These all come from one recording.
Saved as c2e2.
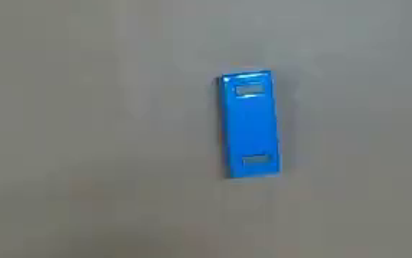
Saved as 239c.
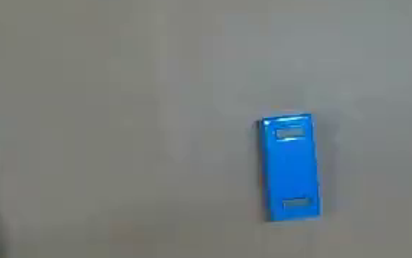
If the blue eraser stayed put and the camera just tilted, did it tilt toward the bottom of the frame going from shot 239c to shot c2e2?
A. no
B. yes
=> B.
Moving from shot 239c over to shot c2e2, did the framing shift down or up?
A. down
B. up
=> A.
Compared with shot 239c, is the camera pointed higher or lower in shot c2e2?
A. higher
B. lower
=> B.
